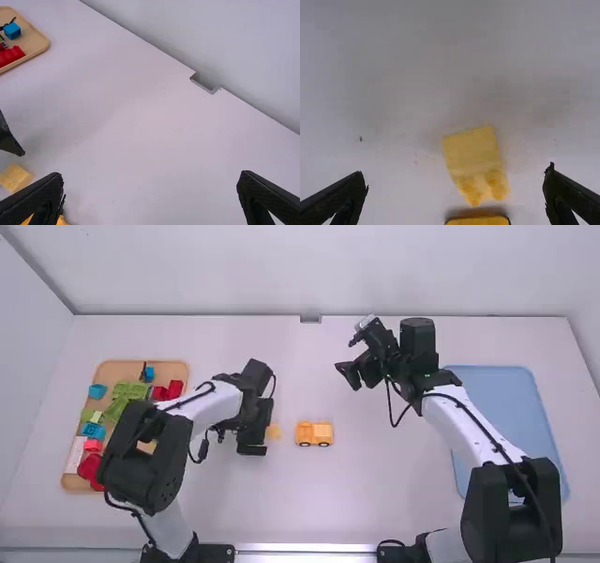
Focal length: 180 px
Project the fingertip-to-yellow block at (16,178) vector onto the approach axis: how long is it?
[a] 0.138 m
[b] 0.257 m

a

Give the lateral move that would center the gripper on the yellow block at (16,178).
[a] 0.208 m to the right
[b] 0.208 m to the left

b

